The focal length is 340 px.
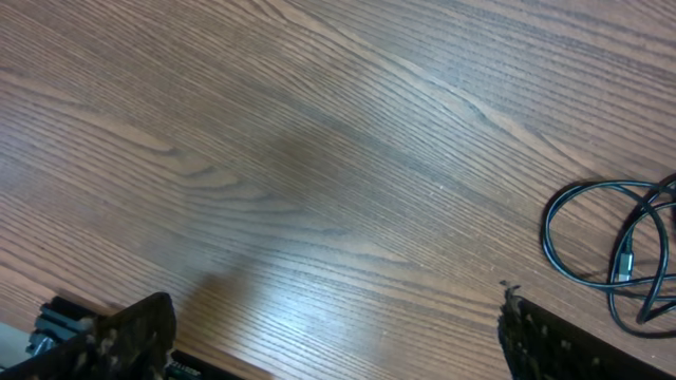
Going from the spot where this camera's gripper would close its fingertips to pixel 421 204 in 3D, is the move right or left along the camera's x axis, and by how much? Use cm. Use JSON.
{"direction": "right", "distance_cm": 8.0}

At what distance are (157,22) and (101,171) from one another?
0.494 ft

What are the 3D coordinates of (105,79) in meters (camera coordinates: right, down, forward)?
(-0.215, -0.102, 0.313)

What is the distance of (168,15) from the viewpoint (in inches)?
11.81

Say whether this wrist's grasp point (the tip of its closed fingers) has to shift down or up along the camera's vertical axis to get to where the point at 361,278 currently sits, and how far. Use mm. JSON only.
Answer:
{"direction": "down", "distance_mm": 54}

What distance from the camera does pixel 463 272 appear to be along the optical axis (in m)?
0.339

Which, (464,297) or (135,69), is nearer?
(135,69)

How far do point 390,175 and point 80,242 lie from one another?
0.319 meters

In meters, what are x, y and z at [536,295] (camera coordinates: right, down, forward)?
(0.197, 0.105, 0.341)

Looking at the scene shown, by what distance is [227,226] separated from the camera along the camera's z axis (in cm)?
33.7

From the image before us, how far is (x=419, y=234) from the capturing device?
0.333 meters

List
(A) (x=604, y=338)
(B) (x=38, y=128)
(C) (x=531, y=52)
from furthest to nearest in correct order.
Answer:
1. (A) (x=604, y=338)
2. (B) (x=38, y=128)
3. (C) (x=531, y=52)

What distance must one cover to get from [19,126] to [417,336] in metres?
0.442

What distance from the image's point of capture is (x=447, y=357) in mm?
359

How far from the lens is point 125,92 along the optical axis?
0.315 metres

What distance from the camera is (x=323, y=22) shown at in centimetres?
29.7

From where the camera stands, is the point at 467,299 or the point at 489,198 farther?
the point at 467,299

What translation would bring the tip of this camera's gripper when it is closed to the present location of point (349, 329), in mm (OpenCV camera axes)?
(11, 111, 261)

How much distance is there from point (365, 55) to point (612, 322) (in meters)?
0.360

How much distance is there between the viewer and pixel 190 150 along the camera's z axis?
0.323 metres

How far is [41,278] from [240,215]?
0.226 metres

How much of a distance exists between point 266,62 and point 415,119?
0.143 metres

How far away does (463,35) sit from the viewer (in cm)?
29.5

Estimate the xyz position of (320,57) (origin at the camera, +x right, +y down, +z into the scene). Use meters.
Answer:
(-0.016, -0.118, 0.303)

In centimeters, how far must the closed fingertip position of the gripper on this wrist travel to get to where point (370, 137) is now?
23.7

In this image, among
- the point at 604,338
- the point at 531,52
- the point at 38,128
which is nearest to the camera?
the point at 531,52
